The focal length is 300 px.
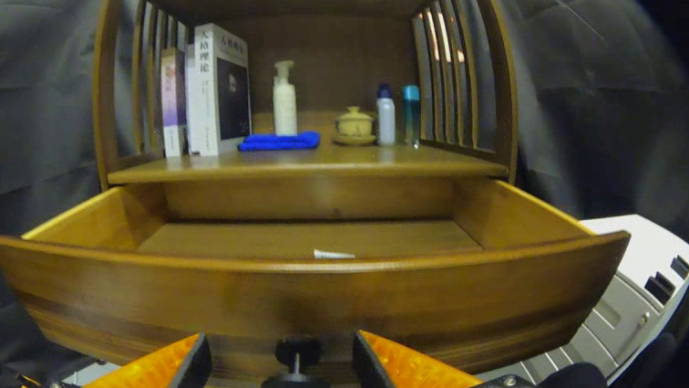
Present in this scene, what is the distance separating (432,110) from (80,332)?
2.228 feet

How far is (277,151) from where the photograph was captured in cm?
49.7

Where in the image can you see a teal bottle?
(411,114)

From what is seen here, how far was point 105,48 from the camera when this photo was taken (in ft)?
0.829

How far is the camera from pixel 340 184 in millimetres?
456

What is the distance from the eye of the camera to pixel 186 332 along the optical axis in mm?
146

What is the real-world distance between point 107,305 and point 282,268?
129 millimetres

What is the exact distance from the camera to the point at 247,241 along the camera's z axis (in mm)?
383

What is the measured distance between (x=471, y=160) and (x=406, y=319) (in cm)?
32.3

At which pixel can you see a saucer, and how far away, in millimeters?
(354, 124), 546 millimeters

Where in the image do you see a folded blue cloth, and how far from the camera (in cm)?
(281, 141), 51.8 cm

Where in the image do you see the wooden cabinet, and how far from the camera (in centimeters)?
(307, 55), 61.3 centimeters

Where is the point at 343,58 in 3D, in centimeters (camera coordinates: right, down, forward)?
(1.3, -35.4, 62.4)

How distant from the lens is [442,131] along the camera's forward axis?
0.576m

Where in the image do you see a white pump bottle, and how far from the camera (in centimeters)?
(283, 100), 53.7 centimeters

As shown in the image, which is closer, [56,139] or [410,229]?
[410,229]

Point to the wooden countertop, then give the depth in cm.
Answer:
[316,162], 36.8 cm

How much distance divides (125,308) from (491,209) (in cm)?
41.2

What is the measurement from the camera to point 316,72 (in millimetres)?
627

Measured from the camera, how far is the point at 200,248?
35.2 cm

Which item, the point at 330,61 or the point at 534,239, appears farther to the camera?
the point at 330,61

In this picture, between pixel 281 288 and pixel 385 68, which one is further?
pixel 385 68

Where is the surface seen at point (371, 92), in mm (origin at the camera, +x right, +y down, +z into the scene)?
(71, -266, 654)
